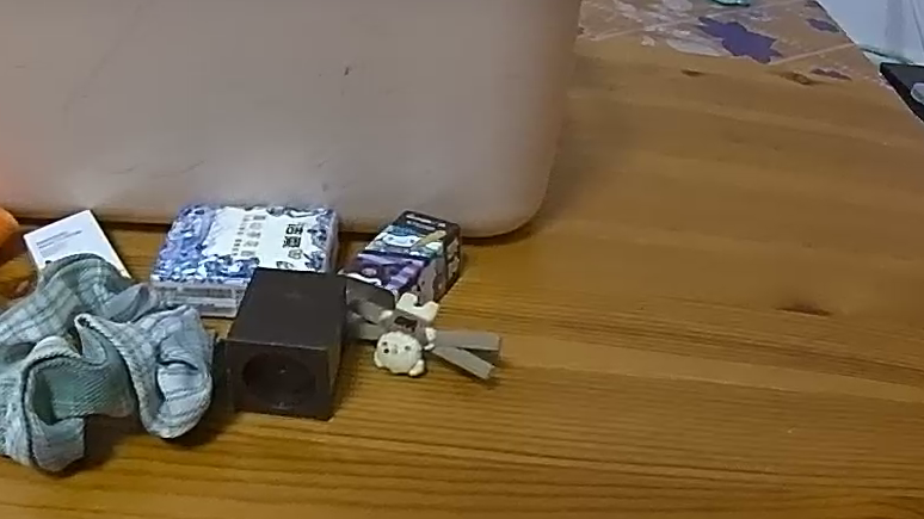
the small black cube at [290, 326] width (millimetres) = 37
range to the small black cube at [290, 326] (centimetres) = 28
